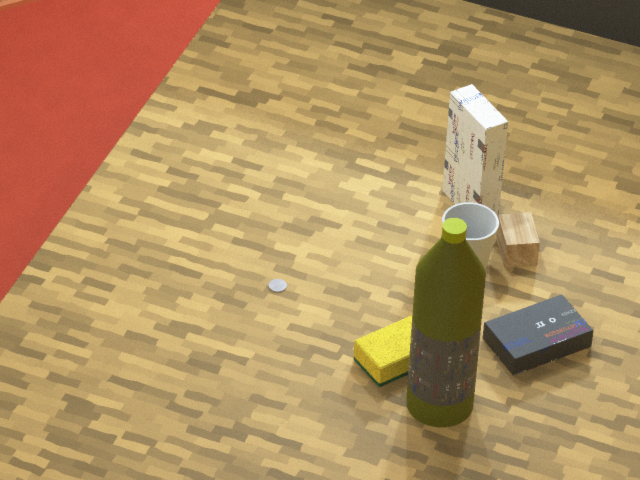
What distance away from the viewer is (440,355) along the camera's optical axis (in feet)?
11.085

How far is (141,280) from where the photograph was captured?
3655 mm

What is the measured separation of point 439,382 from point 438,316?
0.114 m

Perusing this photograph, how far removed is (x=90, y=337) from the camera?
3.570m

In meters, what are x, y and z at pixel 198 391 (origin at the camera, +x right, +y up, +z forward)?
(-0.159, -0.198, 3.501)

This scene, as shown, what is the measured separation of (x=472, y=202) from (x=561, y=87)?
343 mm

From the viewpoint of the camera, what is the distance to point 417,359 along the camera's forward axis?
11.179 feet

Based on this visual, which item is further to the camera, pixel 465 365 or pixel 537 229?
pixel 537 229

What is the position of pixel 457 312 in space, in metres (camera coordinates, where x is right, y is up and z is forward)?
(0.171, -0.090, 3.329)

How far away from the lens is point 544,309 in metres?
3.590

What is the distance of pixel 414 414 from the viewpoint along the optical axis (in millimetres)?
3473

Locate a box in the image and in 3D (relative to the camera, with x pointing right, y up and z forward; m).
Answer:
(474, 150), at (0.213, 0.123, 3.683)

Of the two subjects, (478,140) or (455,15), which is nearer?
(478,140)

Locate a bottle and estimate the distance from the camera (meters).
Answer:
(445, 330), 3.348 meters

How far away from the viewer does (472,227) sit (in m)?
3.686

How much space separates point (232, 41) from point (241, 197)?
359mm

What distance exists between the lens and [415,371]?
134.81 inches

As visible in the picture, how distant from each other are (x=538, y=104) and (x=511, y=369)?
1.870 feet

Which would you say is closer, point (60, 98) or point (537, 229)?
point (537, 229)
